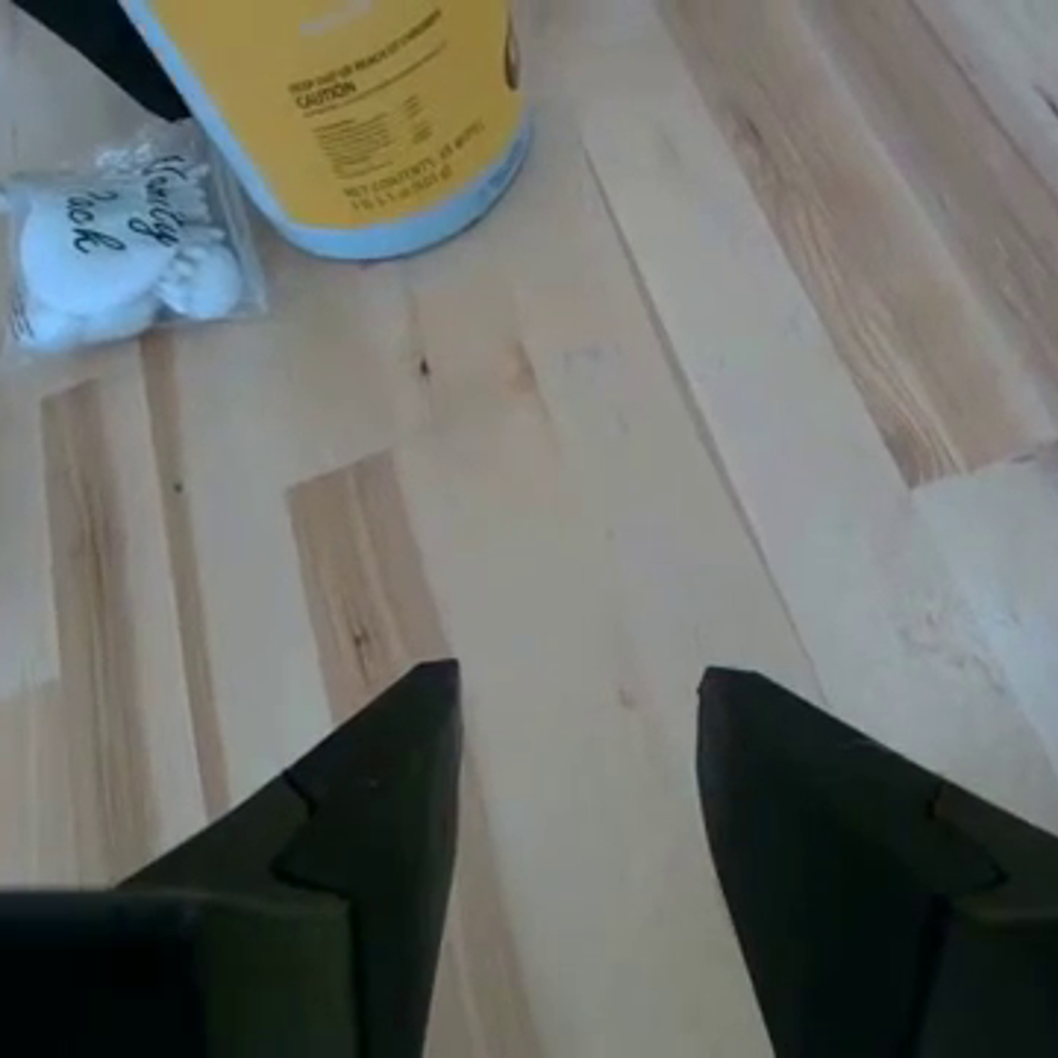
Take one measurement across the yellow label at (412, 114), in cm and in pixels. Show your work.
Real size ≈ 9.7 cm
Opposite edges: (221, 114), (518, 114)
Size in the image = 518 - 221 = 297 px
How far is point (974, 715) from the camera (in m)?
0.240
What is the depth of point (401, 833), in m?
0.071
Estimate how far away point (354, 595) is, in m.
0.295
